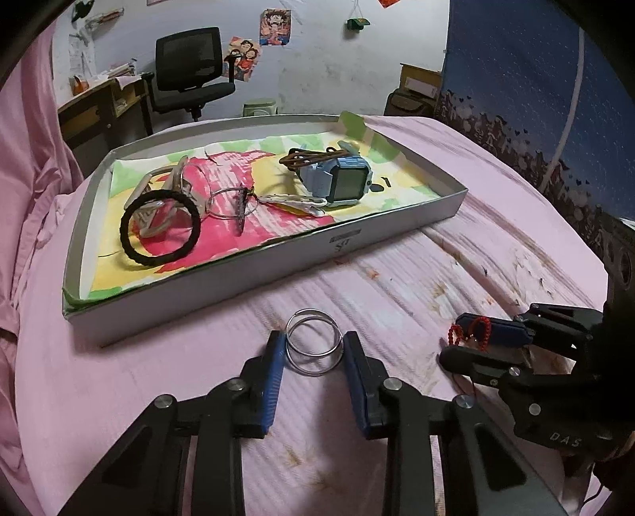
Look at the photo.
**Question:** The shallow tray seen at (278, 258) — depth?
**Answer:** about 12.6 centimetres

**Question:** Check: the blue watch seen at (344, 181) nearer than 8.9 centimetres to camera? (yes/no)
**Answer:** no

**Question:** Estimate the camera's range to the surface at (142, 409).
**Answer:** about 8.1 centimetres

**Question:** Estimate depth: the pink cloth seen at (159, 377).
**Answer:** about 9.4 centimetres

